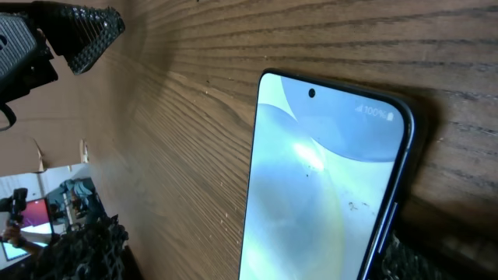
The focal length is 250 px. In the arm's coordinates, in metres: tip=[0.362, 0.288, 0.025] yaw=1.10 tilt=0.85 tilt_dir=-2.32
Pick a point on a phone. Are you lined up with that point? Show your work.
Phone: pixel (319, 194)
Where the gripper would land, going straight down: (289, 209)
Error right in the picture: about 0.015 m
Error up in the picture: about 0.012 m
Picture right, in the arm's axes = (cos(yaw), sin(yaw)) = (cos(1.10), sin(1.10)) = (0.454, 0.891)
Picture up, in the arm's axes = (-sin(yaw), cos(yaw)) = (-0.891, 0.454)
Move = error right * picture right + error up * picture up = 0.015 * (0.454, 0.891) + 0.012 * (-0.891, 0.454) = (-0.004, 0.019) m
Target = tip + move = (0.362, 0.288) + (-0.004, 0.019) = (0.358, 0.307) m
Distance to move = sqrt((-0.004)^2 + 0.019^2) = 0.019 m
Lined up (within 0.02 m)? 0.019 < 0.02, so yes
